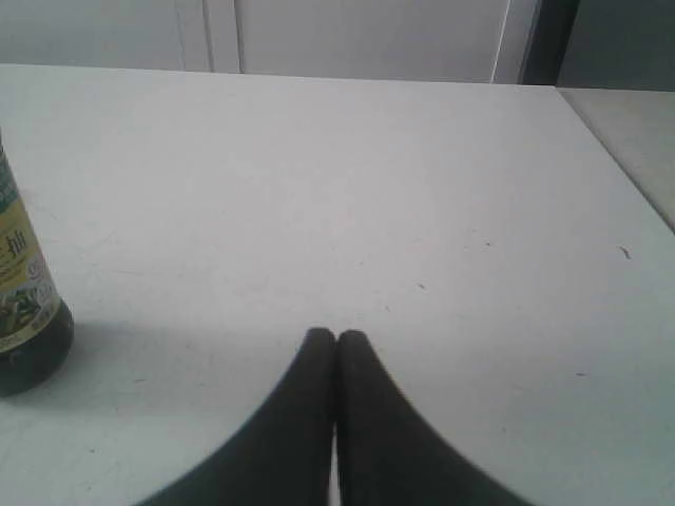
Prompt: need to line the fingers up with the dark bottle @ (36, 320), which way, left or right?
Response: Left

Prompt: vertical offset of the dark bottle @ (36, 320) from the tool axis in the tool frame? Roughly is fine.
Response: 7 centimetres down

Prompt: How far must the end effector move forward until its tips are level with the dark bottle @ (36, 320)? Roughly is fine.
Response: 14 centimetres

